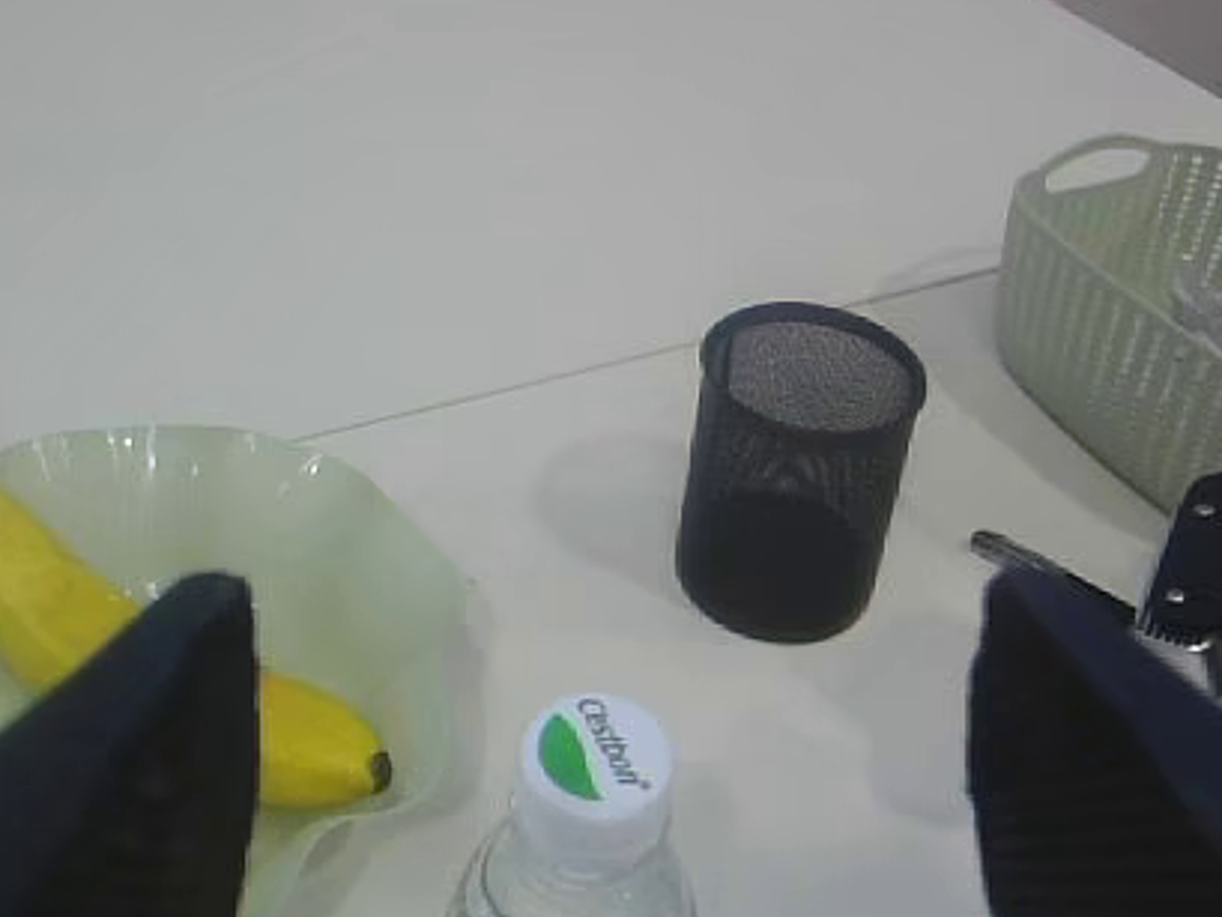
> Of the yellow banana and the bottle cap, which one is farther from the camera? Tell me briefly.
I'd go with the yellow banana.
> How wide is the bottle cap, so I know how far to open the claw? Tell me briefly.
Best guess: 0.029m.
